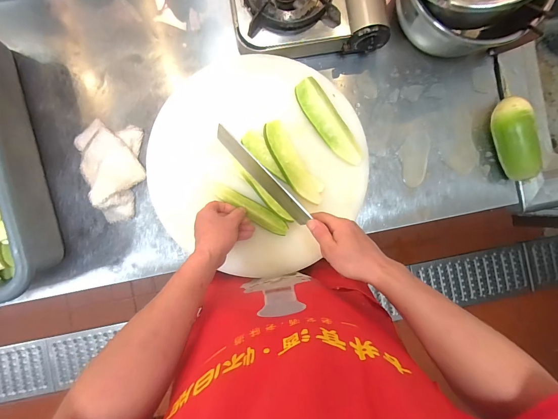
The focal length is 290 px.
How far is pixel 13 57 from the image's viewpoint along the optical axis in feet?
1.930

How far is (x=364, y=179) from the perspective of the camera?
0.559m

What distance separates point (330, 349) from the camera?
26.8 centimetres

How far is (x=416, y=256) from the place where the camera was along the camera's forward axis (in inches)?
54.74

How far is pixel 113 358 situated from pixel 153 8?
65.2 cm

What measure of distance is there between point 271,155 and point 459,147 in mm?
406

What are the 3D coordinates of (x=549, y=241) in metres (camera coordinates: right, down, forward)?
(1.356, 0.158, 1.471)

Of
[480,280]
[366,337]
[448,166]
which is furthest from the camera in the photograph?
[480,280]

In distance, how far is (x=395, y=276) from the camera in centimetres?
38.2

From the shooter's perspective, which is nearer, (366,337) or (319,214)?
(366,337)

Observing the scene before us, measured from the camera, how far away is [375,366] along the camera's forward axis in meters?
0.265

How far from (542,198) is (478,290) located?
0.987 meters

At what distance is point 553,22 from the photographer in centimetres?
99.2

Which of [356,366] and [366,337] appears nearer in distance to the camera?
[356,366]

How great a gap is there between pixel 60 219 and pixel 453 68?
0.886 metres

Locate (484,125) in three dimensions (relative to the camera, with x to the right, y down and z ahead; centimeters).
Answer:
(44.6, -18.2, 63.5)

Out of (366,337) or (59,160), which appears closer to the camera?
(366,337)

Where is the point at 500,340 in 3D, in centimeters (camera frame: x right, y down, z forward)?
(23.9, 14.1, 31.8)

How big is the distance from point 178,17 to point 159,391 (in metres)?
0.681

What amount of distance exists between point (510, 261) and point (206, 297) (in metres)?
1.605

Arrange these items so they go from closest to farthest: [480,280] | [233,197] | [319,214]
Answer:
[319,214] < [233,197] < [480,280]

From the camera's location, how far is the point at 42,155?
1.944ft

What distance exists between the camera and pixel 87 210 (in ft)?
1.957
